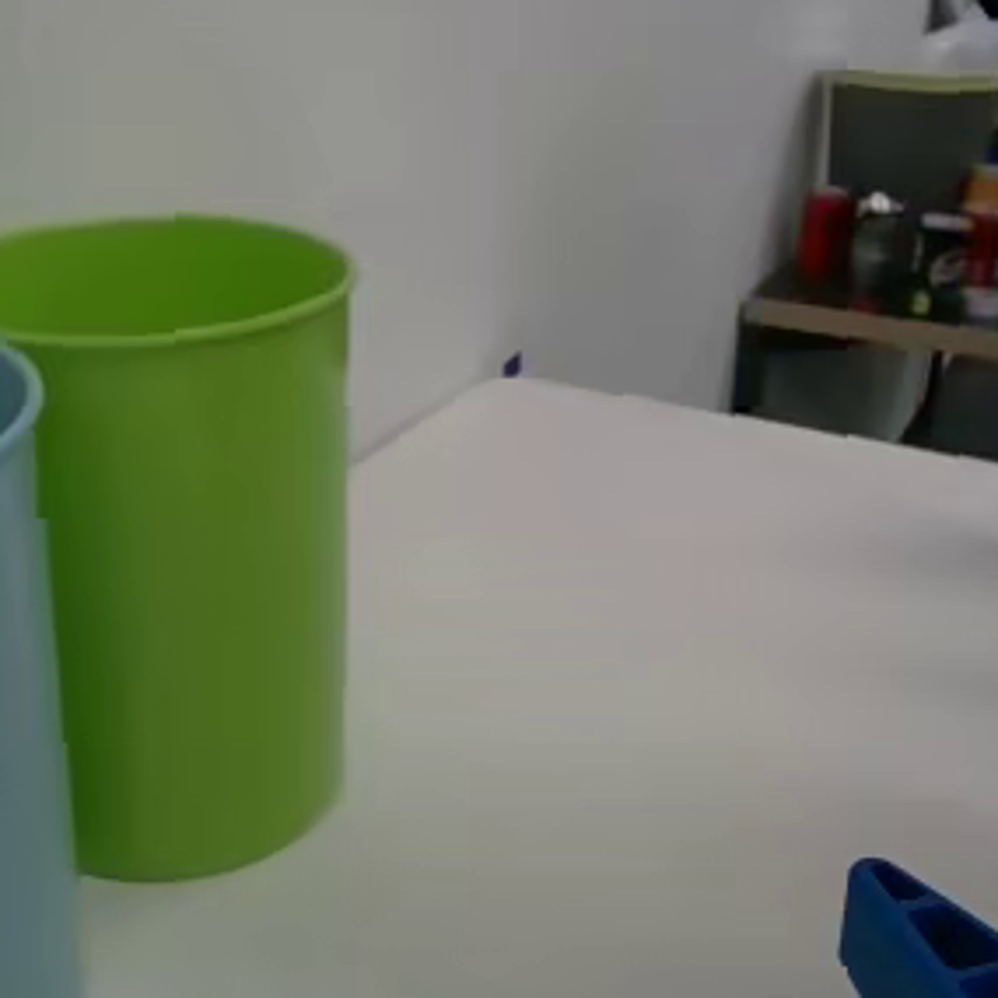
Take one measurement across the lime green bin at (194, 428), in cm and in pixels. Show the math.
True span ≈ 26.2 cm
Edge pixels: (110, 221), (298, 830)
Span in the image = √((298 - 110)² + (830 - 221)²) = 637 px
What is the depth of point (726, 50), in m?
1.34
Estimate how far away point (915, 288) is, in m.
1.56
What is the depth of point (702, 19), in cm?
126.1
